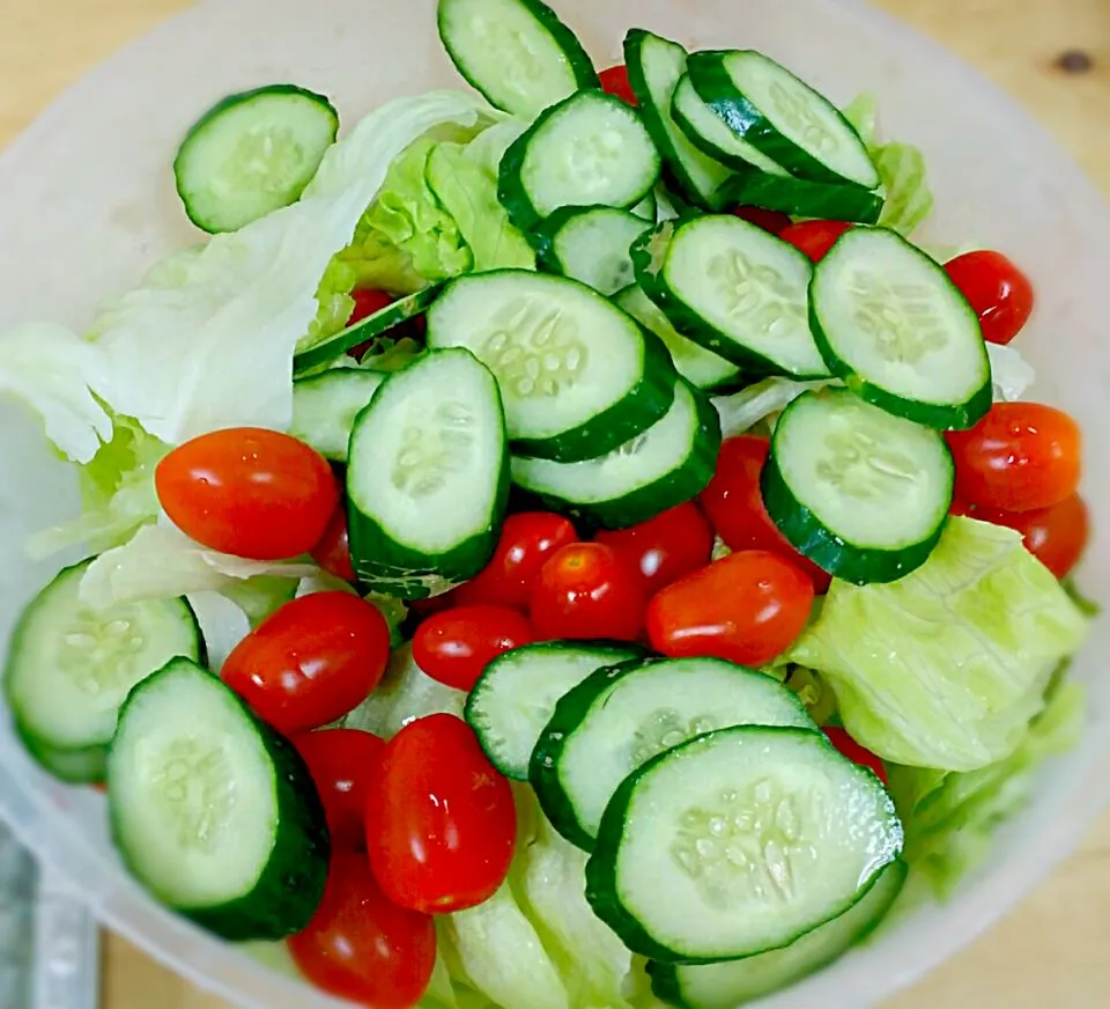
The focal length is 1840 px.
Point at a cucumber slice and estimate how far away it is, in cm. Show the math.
Pixel: (739, 844)
Edges: (586, 892), (889, 797)
Apparent size = sqrt((889 - 586)^2 + (892 - 797)^2) = 318 px
Actual size: about 5.0 cm
Distance from the camera = focal length * actual size / apparent size = 1840 * 5.0 / 318 = 28.9 cm
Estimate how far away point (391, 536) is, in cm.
32.6
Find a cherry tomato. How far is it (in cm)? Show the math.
Pixel: (438, 818)
Edges: (434, 716), (445, 913)
Apparent size = sqrt((445 - 434)^2 + (913 - 716)^2) = 197 px
Actual size: about 3.3 cm
Distance from the camera = focal length * actual size / apparent size = 1840 * 3.3 / 197 = 30.8 cm
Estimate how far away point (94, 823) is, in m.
0.318
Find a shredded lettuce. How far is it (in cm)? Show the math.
Pixel: (945, 649)
Edges: (838, 702), (1063, 589)
Apparent size = sqrt((1063 - 838)^2 + (702 - 589)^2) = 252 px
Actual size: about 4.6 cm
Distance from the camera = focal length * actual size / apparent size = 1840 * 4.6 / 252 = 33.6 cm
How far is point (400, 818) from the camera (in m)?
0.307
